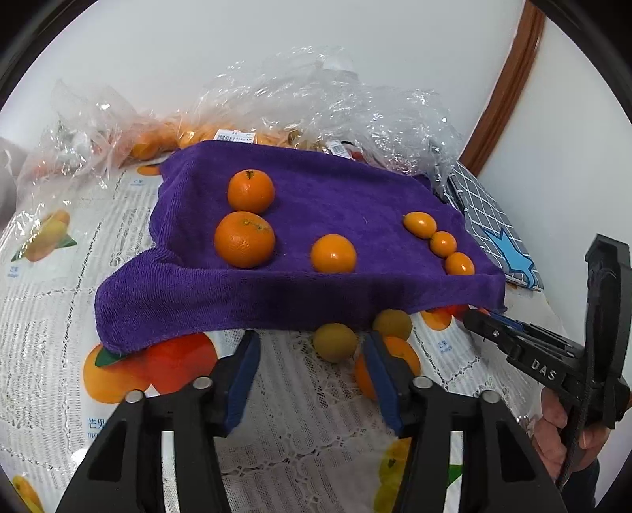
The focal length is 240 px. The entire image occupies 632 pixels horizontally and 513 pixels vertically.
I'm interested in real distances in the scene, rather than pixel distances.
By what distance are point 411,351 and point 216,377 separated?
106mm

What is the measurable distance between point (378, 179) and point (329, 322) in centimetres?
25.4

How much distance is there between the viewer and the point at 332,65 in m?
0.309

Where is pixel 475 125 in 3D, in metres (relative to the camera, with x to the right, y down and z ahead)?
(0.473, -0.427, 0.484)

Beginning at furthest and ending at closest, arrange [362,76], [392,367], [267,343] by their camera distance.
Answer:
[362,76] > [267,343] > [392,367]

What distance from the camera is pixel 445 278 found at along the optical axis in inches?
6.91

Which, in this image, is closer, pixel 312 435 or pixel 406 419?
pixel 406 419

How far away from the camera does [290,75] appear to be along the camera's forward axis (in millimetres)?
292

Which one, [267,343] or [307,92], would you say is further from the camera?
[307,92]

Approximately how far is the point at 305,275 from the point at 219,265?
0.211 feet

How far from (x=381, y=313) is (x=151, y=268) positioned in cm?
13.9

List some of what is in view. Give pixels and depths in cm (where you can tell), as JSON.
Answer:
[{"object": "tablecloth", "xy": [316, 434], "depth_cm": 10.6}, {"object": "orange", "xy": [397, 352]}]

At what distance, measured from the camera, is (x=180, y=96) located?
26.5cm

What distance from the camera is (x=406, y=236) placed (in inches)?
10.38

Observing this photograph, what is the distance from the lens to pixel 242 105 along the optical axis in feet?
0.941

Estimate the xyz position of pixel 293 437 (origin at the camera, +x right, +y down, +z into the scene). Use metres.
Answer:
(-0.010, 0.084, 0.102)

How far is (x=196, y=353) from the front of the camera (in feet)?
0.385

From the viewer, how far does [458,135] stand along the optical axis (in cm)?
38.6
